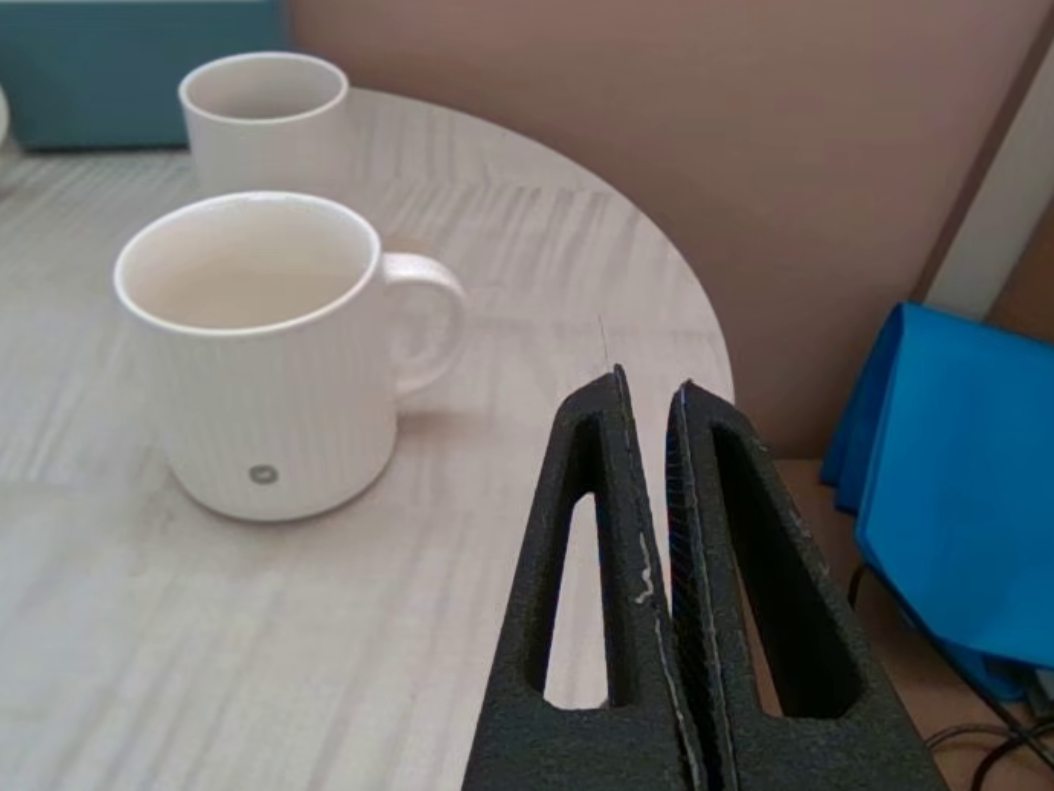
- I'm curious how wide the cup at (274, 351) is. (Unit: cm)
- About 12.1cm, judging by the image.
